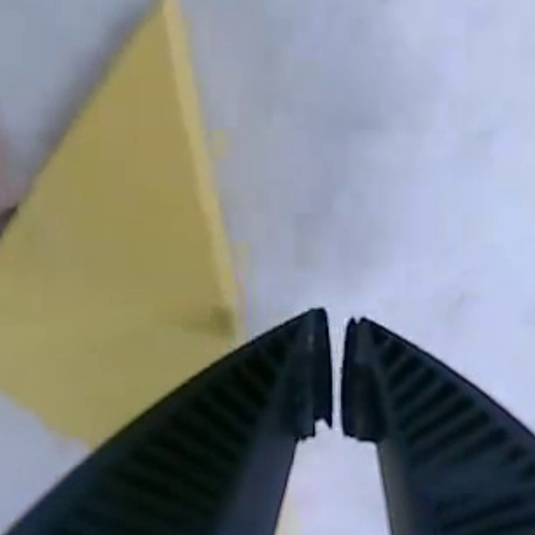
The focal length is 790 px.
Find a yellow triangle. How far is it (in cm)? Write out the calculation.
Pixel: (98, 305)
Edge pixels: (45, 169), (236, 292)
Span in the image = sqrt((236 - 45)^2 + (292 - 169)^2) = 227 px
Real span ≈ 3.8 cm
Depth = focal length * real span / span in the image = 790 * 3.8 / 227 = 13.2 cm
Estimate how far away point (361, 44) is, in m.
0.128
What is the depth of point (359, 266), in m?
0.137
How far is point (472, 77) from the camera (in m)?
0.130
